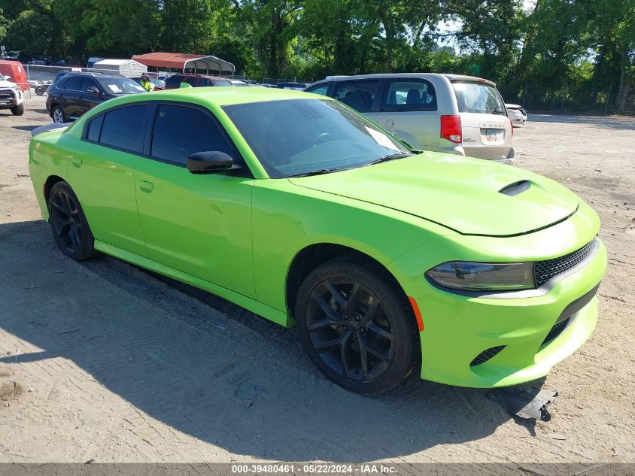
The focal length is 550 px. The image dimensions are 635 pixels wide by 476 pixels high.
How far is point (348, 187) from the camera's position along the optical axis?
324cm

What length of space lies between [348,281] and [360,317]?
22cm

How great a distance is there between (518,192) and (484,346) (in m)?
1.13

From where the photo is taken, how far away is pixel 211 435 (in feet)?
9.21

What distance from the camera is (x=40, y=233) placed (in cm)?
605

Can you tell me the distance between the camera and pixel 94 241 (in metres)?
4.91

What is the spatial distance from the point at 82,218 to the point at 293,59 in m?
46.3

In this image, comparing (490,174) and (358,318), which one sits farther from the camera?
(490,174)

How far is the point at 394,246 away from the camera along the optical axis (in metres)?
2.77

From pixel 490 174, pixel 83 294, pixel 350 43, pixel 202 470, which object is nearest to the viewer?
pixel 202 470

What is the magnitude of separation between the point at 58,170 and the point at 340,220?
3.30 metres

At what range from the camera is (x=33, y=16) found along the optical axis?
62.4 metres

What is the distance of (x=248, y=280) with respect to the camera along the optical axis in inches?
138

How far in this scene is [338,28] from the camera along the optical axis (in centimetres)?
4109

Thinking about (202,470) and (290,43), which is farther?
(290,43)

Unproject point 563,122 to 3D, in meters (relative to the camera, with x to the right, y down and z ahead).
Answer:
(12.30, -5.80, 27.41)

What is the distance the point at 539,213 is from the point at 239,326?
2.15m

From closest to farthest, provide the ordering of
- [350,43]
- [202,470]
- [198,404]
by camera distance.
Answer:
[202,470], [198,404], [350,43]

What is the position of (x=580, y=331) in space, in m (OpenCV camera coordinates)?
(1.51, 0.54, 3.15)

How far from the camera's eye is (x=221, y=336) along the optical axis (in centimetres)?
379

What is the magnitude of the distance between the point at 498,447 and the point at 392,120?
6417mm

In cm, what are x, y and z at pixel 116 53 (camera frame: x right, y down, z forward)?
(-2199, -2030, 6008)

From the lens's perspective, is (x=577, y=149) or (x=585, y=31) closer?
(x=577, y=149)
